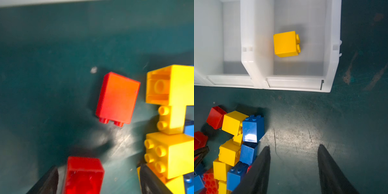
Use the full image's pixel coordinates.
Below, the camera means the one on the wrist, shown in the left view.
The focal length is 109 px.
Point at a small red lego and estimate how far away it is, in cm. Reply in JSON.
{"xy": [84, 174], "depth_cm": 8.8}
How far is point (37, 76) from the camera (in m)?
0.094
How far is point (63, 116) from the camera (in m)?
0.103
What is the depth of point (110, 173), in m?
0.123
